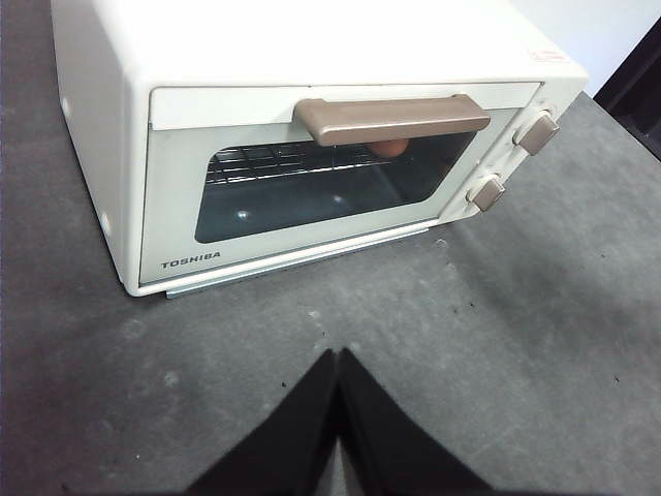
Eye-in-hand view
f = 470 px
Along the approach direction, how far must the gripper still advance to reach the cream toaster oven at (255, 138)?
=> 159 millimetres.
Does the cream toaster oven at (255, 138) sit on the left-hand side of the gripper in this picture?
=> Yep.
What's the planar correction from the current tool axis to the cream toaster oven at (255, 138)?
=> 47 millimetres to the left, then 37 millimetres up.
